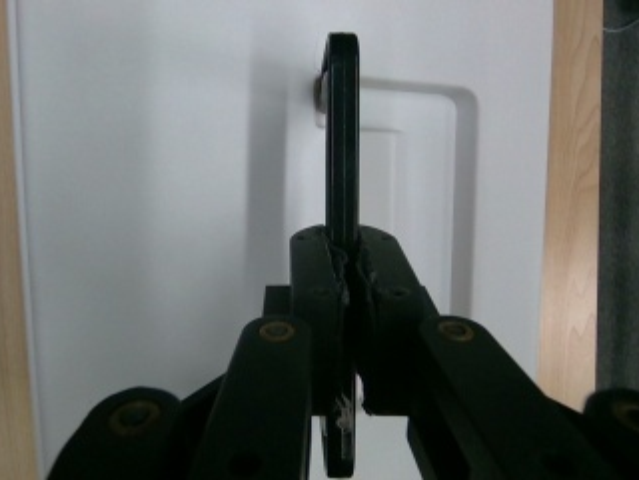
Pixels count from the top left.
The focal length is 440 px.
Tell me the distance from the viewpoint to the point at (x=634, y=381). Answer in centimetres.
Approx. 125.2 centimetres
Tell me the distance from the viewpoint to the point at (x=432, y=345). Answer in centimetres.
Approx. 7.0 centimetres
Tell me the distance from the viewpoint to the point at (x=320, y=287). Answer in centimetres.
Approx. 8.3 centimetres
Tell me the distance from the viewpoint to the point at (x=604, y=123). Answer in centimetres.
Approx. 116.5 centimetres
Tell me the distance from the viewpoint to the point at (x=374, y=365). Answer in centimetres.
Approx. 8.0 centimetres
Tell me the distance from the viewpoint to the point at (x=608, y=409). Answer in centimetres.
Approx. 6.1 centimetres
